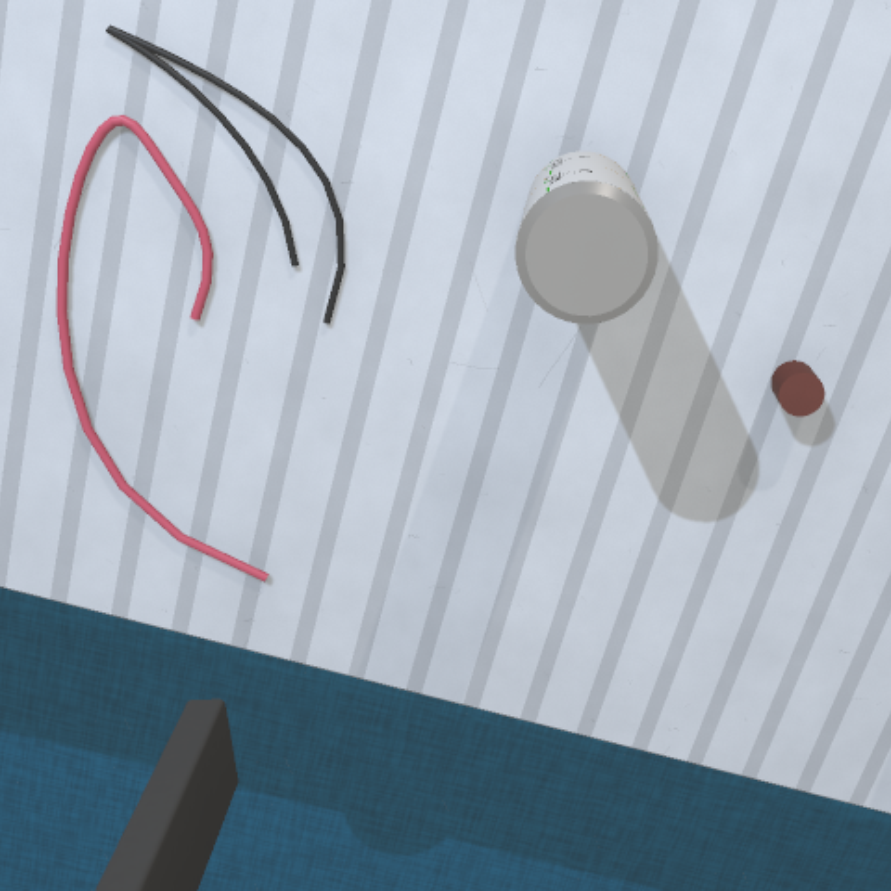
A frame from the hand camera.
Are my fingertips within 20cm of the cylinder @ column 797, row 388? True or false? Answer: False.
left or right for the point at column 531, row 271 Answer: left
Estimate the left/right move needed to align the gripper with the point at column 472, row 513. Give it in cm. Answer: 5.0 left
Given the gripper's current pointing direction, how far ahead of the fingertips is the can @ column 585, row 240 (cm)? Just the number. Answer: 27.9
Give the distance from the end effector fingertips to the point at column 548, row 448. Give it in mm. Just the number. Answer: 428
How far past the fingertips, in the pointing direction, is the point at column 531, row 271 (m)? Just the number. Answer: 0.279
